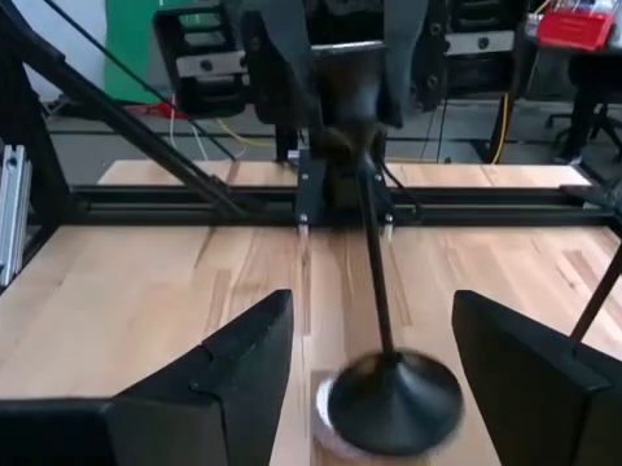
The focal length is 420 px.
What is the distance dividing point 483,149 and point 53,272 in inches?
105.61

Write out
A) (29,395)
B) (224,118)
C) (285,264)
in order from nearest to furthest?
(224,118) < (29,395) < (285,264)

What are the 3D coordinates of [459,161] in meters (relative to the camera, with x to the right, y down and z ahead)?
(0.921, -0.445, 2.542)

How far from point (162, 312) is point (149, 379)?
392mm

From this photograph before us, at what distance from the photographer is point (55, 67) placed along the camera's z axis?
447 mm

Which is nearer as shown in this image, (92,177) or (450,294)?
(450,294)

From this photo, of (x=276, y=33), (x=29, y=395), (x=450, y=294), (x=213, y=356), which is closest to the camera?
(x=213, y=356)

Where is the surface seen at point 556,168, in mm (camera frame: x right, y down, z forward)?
(413, -108, 675)

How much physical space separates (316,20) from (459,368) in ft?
1.003

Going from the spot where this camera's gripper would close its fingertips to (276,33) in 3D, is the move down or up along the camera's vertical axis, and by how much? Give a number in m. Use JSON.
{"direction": "up", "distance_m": 0.108}

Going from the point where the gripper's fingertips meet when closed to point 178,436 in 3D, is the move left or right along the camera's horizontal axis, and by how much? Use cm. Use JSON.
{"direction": "left", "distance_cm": 3.3}

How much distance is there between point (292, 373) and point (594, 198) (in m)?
0.493

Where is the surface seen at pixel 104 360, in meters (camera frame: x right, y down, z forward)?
(-0.183, 0.114, 0.385)

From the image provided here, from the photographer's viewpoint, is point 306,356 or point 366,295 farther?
point 366,295

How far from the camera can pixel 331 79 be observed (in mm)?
147

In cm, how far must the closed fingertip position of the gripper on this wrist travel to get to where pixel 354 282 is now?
35.7

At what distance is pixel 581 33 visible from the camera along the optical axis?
5.742 ft

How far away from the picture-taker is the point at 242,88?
0.767 ft

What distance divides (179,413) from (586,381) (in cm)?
5.6

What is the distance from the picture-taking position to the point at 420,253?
19.85 inches

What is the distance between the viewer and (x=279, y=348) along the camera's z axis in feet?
0.290

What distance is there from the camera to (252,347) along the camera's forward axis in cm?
7.3

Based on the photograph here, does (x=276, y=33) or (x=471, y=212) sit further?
(x=471, y=212)

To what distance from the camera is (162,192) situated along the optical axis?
1.919 feet

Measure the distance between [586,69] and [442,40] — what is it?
273.9 centimetres

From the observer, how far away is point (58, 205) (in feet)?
1.786

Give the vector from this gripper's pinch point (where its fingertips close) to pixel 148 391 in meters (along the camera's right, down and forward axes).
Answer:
(-0.041, 0.004, -0.048)
